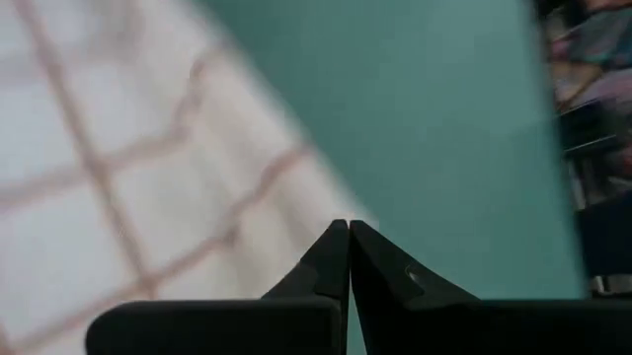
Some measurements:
[INFO] camera range to the surface at <291, 121>: 22.5 centimeters
[INFO] camera range to the surface at <257, 92>: 22.0 centimeters
[INFO] camera range to the surface at <531, 44>: 41.1 centimeters
[INFO] camera range to the surface at <144, 183>: 17.4 centimeters
[INFO] camera range to the surface at <112, 229>: 16.1 centimeters
